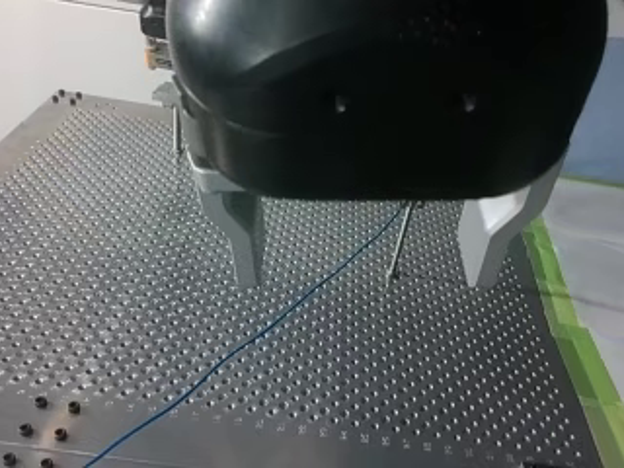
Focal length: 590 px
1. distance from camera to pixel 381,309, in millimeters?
709 mm
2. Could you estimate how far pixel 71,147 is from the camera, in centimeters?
92.4 cm
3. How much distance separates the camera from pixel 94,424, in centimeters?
52.4 cm
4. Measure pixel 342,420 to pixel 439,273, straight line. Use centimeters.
28.9 cm
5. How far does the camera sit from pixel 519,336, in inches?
27.7 in
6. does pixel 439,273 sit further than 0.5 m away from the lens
yes
